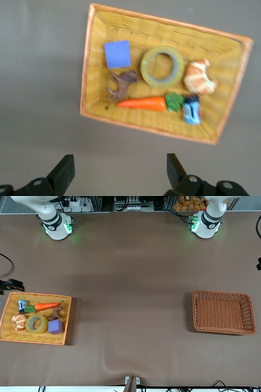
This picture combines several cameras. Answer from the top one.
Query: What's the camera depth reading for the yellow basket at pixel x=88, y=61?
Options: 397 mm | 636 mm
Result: 397 mm
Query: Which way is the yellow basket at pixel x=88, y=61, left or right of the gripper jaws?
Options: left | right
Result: left
